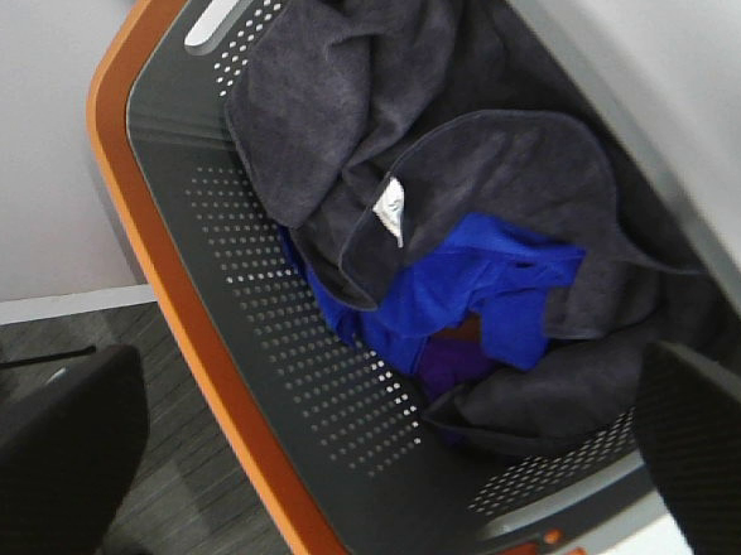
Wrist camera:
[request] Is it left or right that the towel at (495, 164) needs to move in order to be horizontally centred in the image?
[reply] Left.
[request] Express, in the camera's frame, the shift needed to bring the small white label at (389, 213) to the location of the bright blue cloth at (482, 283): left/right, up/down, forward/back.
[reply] Right: 0.060 metres, down: 0.044 metres, forward: 0.029 metres.
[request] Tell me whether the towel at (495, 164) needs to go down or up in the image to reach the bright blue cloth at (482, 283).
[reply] Down.
